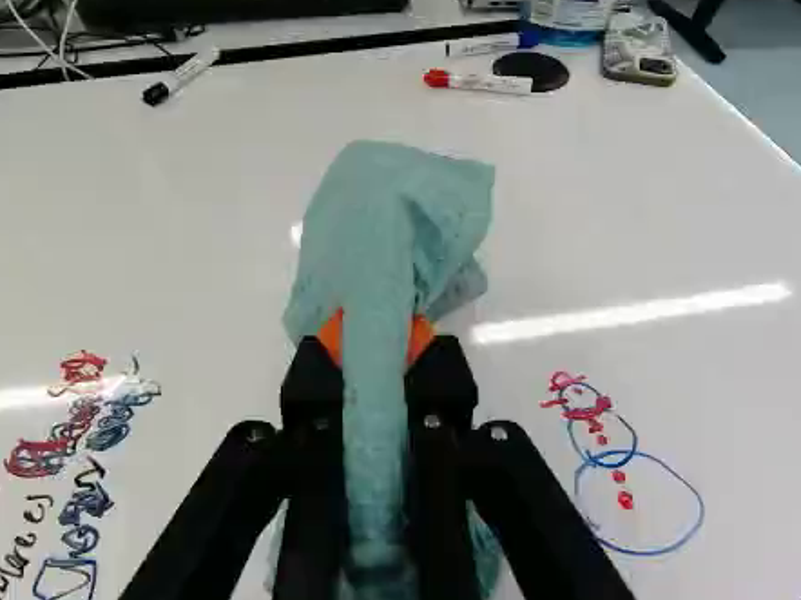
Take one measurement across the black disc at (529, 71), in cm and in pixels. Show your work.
Actual span ≈ 8.8 cm
Edge pixels: (493, 71), (568, 71)
Apparent span = 568 - 493 = 75 px
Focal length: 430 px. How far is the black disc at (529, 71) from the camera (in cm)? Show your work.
Distance from the camera = focal length * actual span / apparent span = 430 * 8.8 / 75 = 50.5 cm
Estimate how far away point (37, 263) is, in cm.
35.7
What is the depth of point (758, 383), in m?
0.283
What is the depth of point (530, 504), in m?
0.103
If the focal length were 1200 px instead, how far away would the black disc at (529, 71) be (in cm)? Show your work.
Distance from the camera = focal length * actual span / apparent span = 1200 * 8.8 / 75 = 140.8 cm
